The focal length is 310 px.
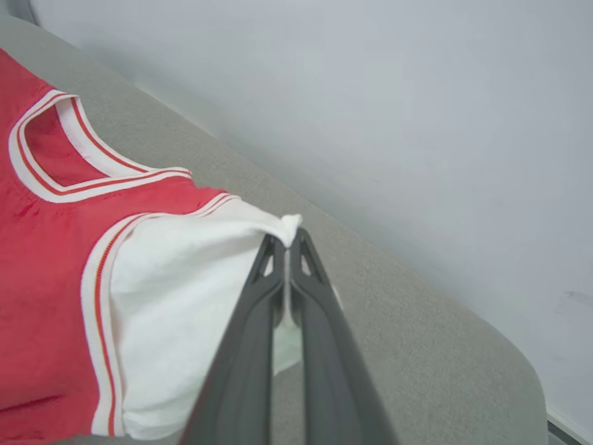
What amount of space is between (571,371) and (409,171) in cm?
56.0

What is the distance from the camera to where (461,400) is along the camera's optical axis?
0.343 m

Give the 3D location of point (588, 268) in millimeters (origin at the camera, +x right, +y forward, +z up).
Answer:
(451, 466, -71)

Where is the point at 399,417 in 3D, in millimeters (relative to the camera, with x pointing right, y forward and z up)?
(104, 307, -198)

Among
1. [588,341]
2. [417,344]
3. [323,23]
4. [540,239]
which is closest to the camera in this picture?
[417,344]

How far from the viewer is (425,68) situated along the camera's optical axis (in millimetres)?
397

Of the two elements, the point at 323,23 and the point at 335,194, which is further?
the point at 335,194

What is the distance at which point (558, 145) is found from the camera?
0.383 meters

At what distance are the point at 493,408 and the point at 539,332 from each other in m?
0.341

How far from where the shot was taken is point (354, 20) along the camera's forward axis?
1.302 ft

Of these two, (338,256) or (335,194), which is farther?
(335,194)

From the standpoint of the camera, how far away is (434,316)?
15.67 inches

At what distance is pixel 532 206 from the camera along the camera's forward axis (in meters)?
0.446

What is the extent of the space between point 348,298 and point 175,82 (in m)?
0.561

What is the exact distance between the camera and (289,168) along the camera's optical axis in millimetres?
622

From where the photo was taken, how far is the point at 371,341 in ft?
1.123

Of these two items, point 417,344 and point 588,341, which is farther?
point 588,341

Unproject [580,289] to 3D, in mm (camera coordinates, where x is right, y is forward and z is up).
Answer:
(465, 495, -110)

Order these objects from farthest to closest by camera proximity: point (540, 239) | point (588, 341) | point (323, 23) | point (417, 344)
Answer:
point (588, 341) → point (540, 239) → point (323, 23) → point (417, 344)

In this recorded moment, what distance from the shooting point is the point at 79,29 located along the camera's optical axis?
0.651 meters

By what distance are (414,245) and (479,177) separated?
0.607 feet

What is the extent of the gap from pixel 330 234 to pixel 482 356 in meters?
0.249

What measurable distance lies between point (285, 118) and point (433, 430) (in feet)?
1.630
